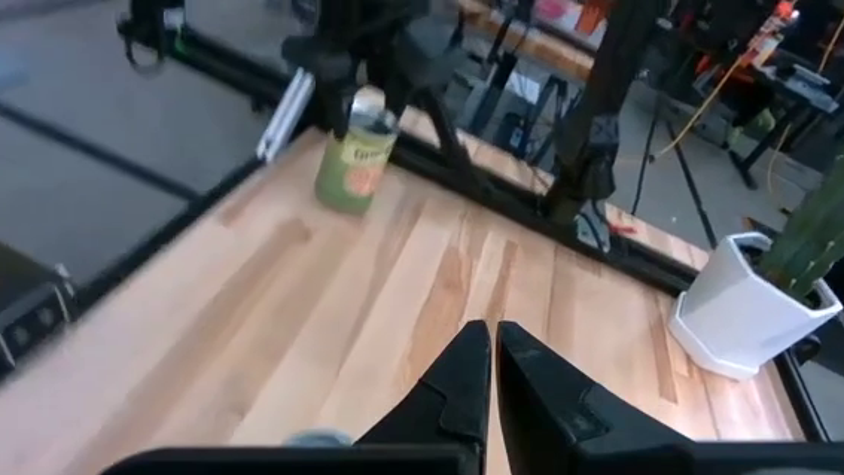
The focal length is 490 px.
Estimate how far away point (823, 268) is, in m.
0.526
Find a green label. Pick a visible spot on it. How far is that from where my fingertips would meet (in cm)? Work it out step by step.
Where the fingertips would meet: pixel (501, 352), depth ≈ 10.9 cm
Green label: pixel (355, 149), depth ≈ 50.9 cm
Ahead = object depth − fingertip depth = 50.9 − 10.9 = 40.0 cm
Right of the fingertips ≈ -11.3 cm
Down from the fingertips ≈ -14.2 cm
Straight-line distance = √(ahead² + right² + down²) = √(40.0² + (-11.3)² + (-14.2)²) = 43.9 cm
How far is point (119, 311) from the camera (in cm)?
37.0
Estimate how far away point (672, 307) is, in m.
0.678
